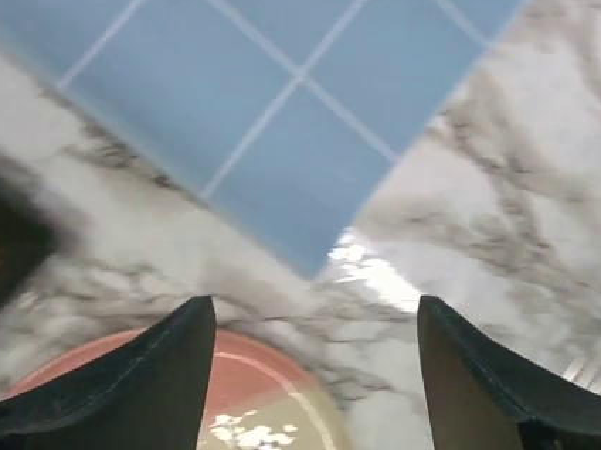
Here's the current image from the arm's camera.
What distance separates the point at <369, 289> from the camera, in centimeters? Depth: 31.6 cm.
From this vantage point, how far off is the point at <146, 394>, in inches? The camera is 3.8 in from the point at <146, 394>.
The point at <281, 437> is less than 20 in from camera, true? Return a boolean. true
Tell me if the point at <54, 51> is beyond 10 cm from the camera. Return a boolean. true
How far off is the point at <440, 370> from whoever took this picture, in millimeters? Looks like 113 mm.
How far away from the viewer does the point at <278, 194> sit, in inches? The point at <278, 194> sits about 11.6 in away.
